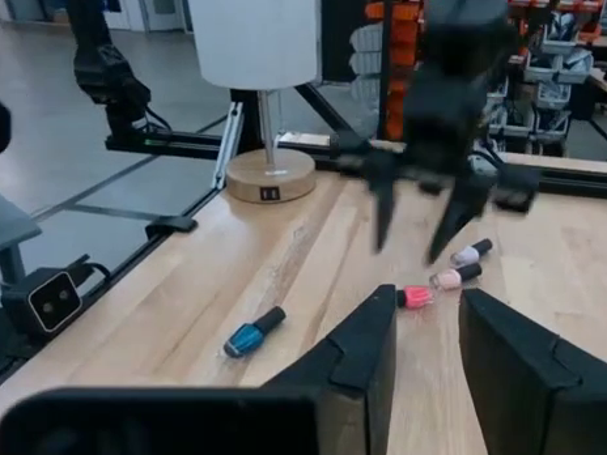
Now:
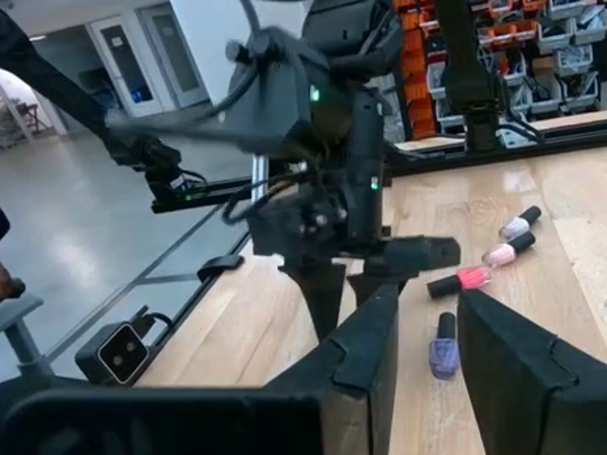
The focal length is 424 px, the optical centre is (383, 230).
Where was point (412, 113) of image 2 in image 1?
[390, 104]
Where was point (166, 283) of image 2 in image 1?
[96, 214]
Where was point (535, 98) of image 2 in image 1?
[509, 121]
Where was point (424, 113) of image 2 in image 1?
[399, 106]
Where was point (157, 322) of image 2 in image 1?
[95, 272]
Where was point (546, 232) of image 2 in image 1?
[492, 266]
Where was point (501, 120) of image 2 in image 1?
[476, 146]
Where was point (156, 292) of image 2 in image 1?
[84, 221]
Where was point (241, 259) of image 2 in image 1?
[194, 224]
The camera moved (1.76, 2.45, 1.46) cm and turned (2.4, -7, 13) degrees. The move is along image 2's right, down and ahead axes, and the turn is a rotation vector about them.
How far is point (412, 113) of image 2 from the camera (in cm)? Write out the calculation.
Match in image 1: (390, 104)
Lens distortion: small
Corrected for the turn = (390, 104) rotated by (-2.4, 7, -13) degrees = (415, 118)
Shift in y = 118 - 113 = 5 px, too small to triangulate
Depth by eye ≈ 266.2 cm
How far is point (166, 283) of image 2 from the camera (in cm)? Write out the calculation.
Match in image 1: (96, 214)
Lens distortion: small
Corrected for the turn = (96, 214) rotated by (-2.4, 7, -13) degrees = (171, 287)
Shift in x = 171 - 166 = 5 px, too small to triangulate
Depth by eye ≈ 235.6 cm
